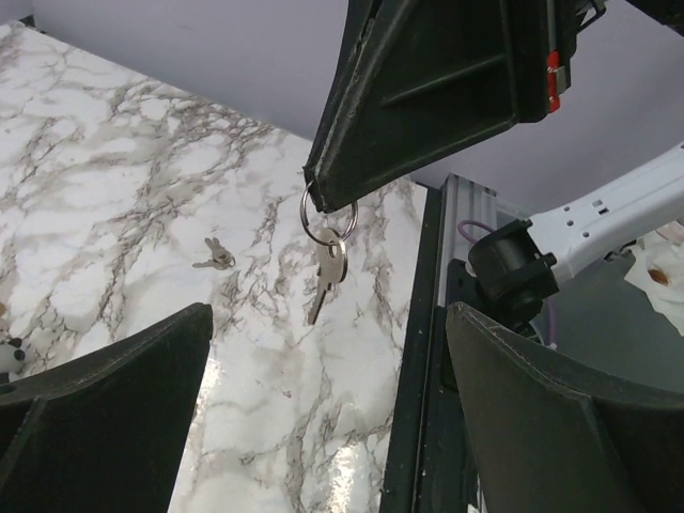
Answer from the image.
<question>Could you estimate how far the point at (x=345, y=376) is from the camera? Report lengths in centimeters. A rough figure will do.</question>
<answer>About 43 centimeters.</answer>
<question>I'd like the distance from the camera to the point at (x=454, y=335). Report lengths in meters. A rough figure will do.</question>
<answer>About 0.14 meters.</answer>
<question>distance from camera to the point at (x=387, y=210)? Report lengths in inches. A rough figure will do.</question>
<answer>About 25 inches.</answer>
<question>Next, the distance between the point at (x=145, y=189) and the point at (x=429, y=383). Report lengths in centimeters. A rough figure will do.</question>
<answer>About 41 centimeters.</answer>
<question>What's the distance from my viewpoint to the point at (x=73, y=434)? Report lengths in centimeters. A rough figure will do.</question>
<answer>About 8 centimeters.</answer>
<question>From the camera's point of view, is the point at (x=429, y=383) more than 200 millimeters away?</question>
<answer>Yes.</answer>
